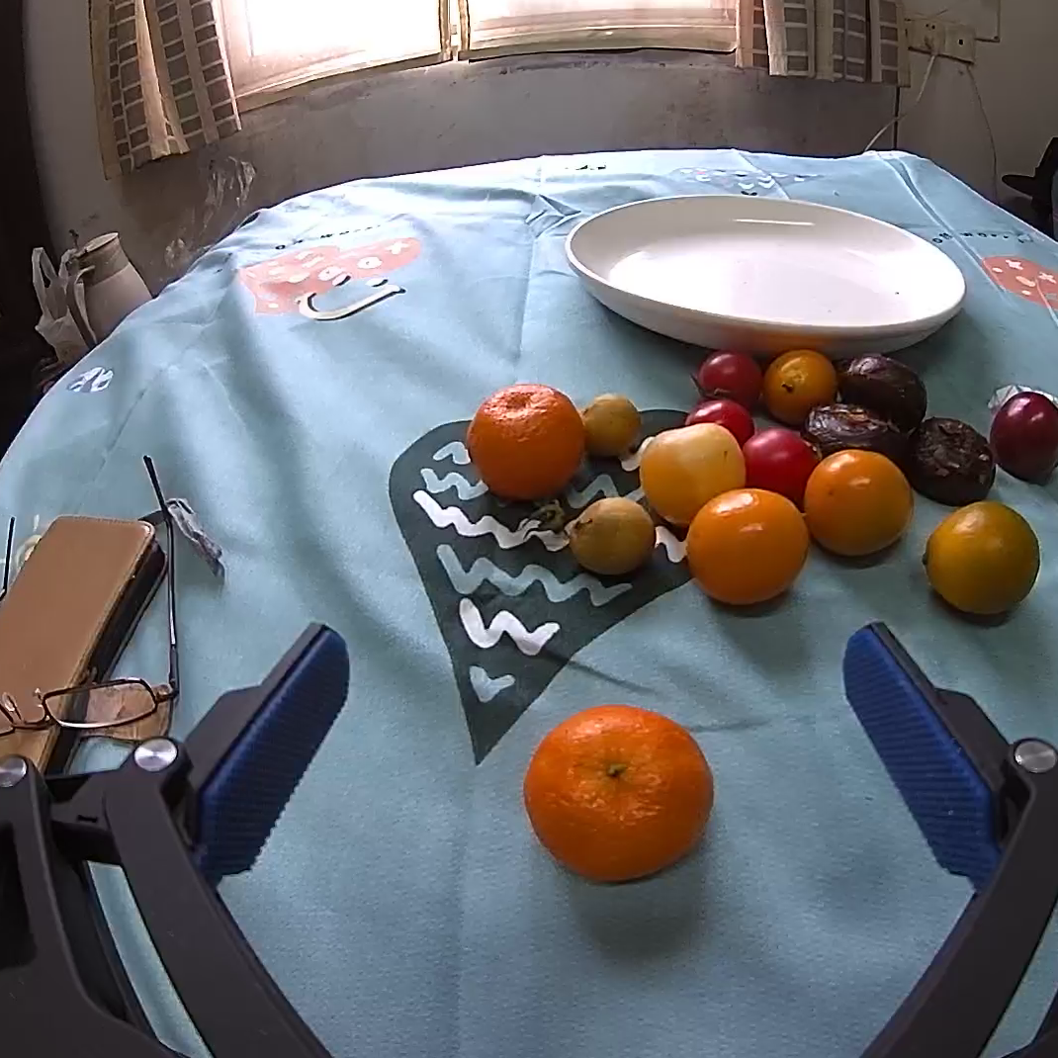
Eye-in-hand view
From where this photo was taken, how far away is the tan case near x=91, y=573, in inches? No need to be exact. Around 7 inches
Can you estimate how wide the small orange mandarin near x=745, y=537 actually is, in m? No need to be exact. Around 0.04 metres
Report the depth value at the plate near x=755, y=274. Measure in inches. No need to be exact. Around 15 inches
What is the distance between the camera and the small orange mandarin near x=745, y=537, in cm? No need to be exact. Around 18 centimetres
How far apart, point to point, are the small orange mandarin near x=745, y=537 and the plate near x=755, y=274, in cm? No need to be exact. Around 26 centimetres
